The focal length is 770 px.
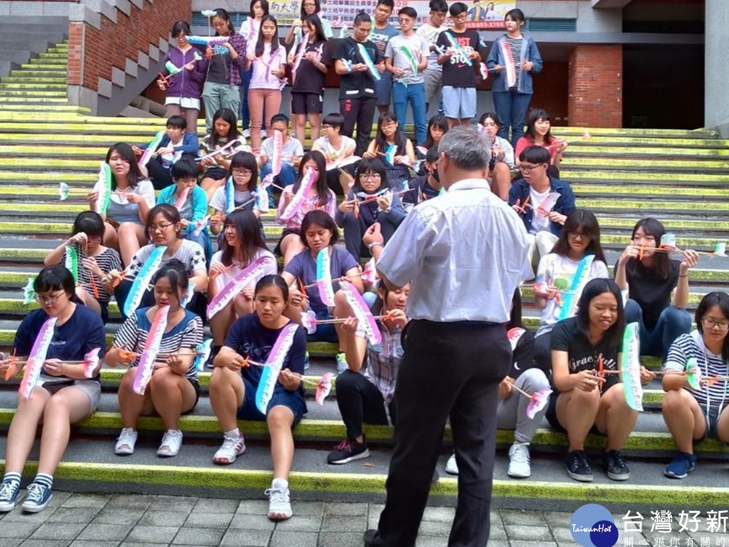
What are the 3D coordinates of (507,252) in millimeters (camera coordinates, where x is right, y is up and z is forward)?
(581, 87, 3119)

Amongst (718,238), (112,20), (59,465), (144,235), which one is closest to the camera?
(59,465)

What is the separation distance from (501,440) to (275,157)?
3.87 metres

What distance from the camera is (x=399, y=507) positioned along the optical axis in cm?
329

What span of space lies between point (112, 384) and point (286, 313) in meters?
1.21

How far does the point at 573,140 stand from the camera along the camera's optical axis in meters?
10.3

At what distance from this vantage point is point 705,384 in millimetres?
4184

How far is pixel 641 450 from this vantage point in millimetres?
4359

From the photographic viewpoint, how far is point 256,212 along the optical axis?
5922mm

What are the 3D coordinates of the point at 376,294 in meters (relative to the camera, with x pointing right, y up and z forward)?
(0.08, -0.13, 4.95)

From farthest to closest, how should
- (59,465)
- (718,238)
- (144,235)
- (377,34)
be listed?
(377,34) → (718,238) → (144,235) → (59,465)

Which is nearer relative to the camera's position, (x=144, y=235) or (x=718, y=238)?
(x=144, y=235)

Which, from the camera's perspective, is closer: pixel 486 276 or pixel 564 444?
pixel 486 276

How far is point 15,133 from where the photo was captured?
10233 mm

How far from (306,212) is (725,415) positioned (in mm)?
3229

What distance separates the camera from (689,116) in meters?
19.6

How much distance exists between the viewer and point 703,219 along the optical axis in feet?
26.1

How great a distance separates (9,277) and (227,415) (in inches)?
117

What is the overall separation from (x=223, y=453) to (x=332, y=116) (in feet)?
13.8

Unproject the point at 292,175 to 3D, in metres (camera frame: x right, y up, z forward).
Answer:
(-0.68, 0.93, 7.24)

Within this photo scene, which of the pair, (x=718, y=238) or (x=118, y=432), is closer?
(x=118, y=432)

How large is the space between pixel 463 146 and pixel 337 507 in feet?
6.58

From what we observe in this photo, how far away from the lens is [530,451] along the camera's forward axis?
14.5 feet
